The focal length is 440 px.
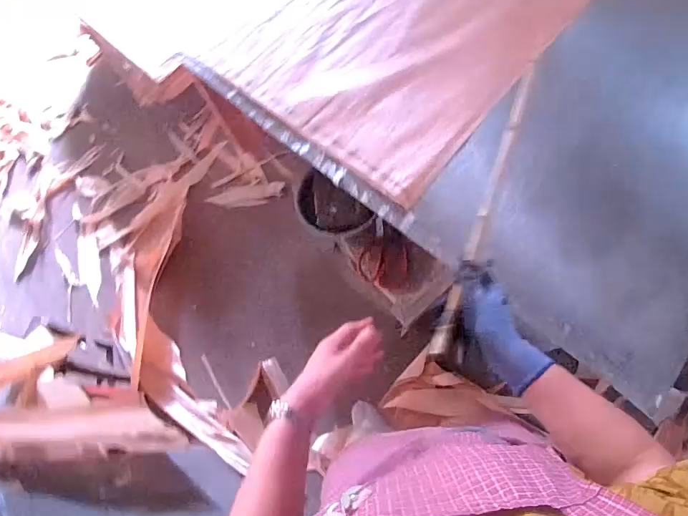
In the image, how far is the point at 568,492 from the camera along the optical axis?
233 mm

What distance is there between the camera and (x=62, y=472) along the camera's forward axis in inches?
24.78

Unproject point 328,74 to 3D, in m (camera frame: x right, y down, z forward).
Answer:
(-0.041, -0.357, 0.815)

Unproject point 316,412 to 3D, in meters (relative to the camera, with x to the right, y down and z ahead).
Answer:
(-0.037, 0.178, 0.488)

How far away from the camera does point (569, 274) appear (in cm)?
62.6

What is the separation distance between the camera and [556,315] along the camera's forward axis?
2.005ft

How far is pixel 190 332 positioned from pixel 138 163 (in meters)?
0.793

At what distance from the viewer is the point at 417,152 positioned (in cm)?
72.6

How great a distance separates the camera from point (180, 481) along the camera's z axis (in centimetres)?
92.0

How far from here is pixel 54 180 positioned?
1.681 metres

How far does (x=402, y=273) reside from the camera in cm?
85.3

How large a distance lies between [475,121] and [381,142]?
0.559 ft

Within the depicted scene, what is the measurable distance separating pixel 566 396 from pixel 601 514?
0.232 metres

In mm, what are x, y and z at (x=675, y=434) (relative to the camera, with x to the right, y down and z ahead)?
(1059, 616, 1063)

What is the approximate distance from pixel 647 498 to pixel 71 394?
3.648ft

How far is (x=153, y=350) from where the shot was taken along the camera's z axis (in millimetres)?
1426

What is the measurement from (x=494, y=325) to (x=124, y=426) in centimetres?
89.9
